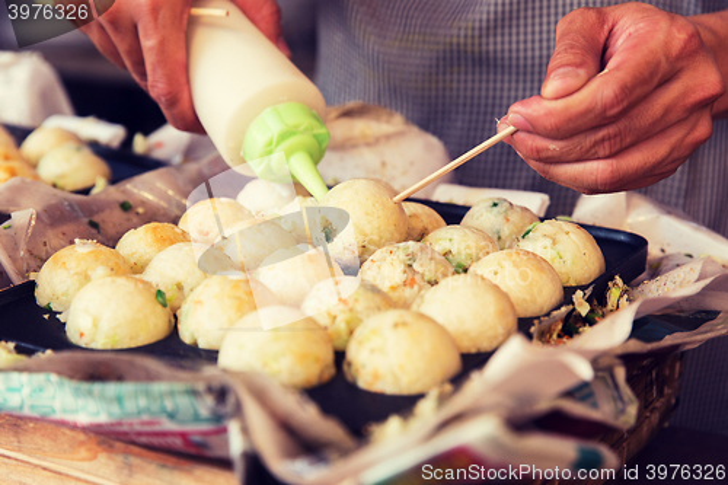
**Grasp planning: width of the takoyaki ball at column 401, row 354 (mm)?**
40mm.

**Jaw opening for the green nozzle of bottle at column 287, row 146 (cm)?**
4cm.

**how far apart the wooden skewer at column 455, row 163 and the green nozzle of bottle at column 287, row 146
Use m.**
0.09m.

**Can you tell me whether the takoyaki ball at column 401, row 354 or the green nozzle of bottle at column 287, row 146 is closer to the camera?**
The takoyaki ball.

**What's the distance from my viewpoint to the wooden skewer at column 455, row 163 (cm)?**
39cm.

